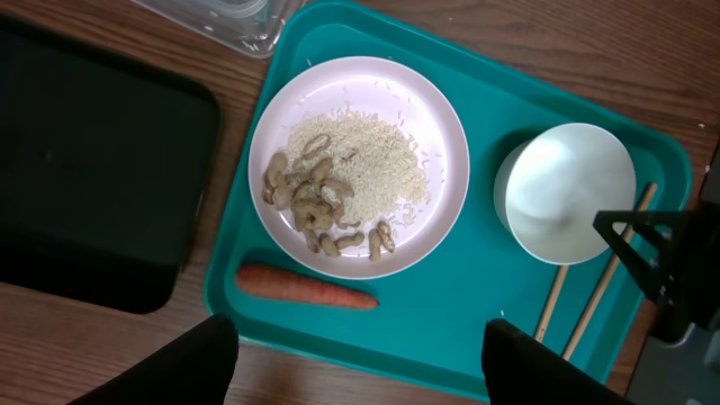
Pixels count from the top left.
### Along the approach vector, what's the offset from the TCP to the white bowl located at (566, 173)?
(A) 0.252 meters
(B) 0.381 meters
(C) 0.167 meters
A

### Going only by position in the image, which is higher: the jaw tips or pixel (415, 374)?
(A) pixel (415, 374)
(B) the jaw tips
B

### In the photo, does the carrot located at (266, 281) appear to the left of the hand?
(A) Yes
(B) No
A

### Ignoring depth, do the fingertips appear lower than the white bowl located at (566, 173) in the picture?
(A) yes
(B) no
A

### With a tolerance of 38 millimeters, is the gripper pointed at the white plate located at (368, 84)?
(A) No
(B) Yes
B

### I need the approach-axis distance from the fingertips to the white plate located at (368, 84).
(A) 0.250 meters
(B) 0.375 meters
A

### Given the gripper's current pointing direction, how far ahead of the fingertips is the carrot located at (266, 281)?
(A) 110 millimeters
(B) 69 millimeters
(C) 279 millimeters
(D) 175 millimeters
D

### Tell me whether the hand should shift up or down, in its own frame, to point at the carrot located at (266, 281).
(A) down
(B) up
A

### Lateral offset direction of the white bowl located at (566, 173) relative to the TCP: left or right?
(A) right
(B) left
A

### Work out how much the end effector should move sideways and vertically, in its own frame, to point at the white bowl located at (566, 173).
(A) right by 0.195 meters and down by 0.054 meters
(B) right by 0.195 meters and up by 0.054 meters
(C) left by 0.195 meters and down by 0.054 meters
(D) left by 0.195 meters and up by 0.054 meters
A

